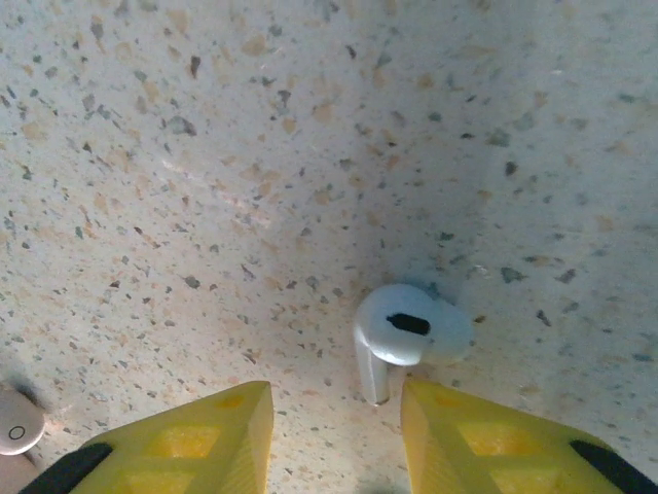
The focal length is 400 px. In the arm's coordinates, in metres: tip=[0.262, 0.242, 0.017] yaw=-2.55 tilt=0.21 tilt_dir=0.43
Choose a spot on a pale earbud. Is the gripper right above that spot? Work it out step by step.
Pale earbud: at (22, 419)
Going straight down, the gripper lands at: (342, 379)
Error right in the image ≈ -0.105 m
Error up in the image ≈ -0.032 m
Image right, in the arm's axes = (cos(yaw), sin(yaw)) = (cos(-2.55), sin(-2.55)) = (-0.830, -0.558)
Image up, in the arm's axes = (-sin(yaw), cos(yaw)) = (0.558, -0.830)
Move = error right × image right + error up × image up = -0.105 × (-0.830, -0.558) + (-0.032) × (0.558, -0.830) = (0.069, 0.085) m
Goal = tip + move = (0.262, 0.242) + (0.069, 0.085) = (0.331, 0.327) m
Distance to move = √(0.069² + 0.085²) = 0.109 m
Lined up (within 0.02 m)? 0.109 ≥ 0.02, so no
